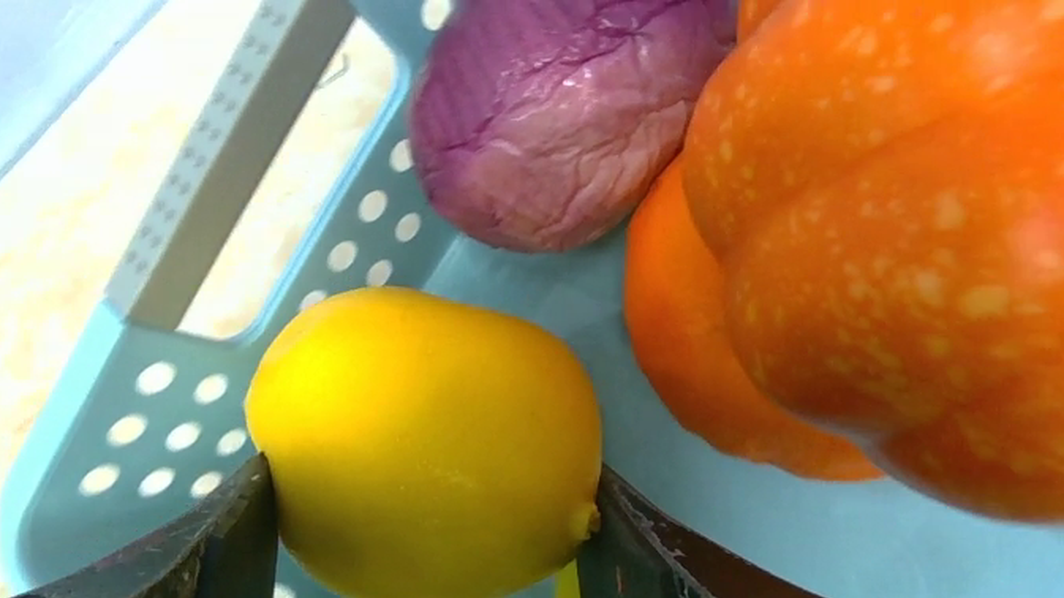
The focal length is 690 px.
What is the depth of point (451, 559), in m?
0.12
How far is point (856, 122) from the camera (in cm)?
6.2
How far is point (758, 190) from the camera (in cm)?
7.4
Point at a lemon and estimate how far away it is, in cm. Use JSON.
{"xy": [422, 420], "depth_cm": 11.7}
